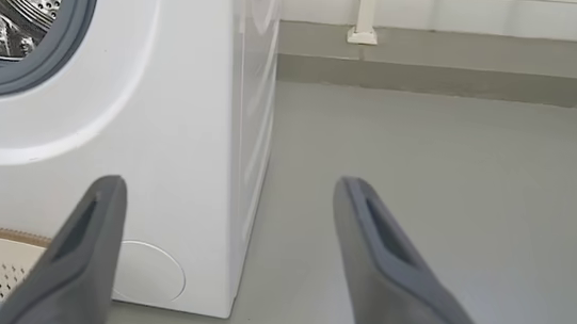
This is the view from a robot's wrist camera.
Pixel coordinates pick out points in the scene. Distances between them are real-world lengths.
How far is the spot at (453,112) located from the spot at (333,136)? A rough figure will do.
30 centimetres
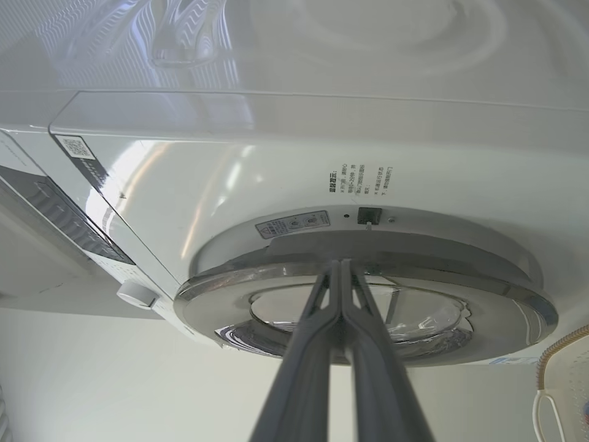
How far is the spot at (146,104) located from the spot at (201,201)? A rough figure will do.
8 centimetres
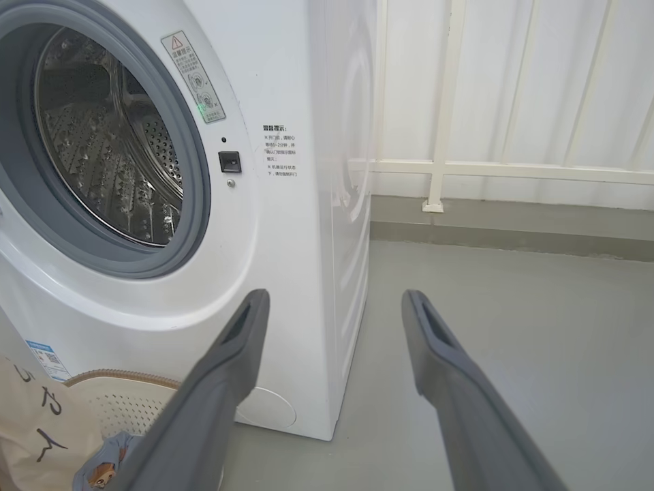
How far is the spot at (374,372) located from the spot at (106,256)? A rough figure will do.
51 centimetres
